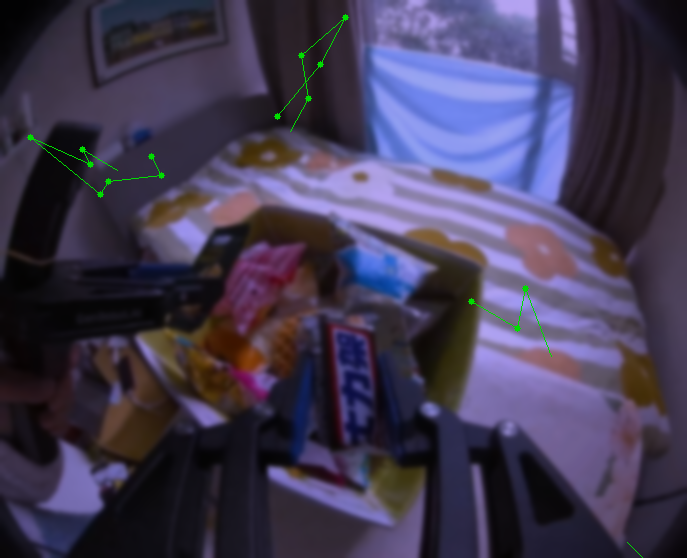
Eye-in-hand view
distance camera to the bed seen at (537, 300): 56.9 centimetres.
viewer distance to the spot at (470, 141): 108.4 centimetres.
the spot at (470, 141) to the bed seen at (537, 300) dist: 96.8 centimetres.
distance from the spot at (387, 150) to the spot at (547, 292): 115.7 centimetres.
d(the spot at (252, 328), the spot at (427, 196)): 83.0 centimetres.
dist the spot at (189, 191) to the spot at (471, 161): 136.2 centimetres.
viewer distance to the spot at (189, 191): 88.5 centimetres.
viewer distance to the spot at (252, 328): 27.0 centimetres.
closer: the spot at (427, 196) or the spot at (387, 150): The spot at (427, 196).
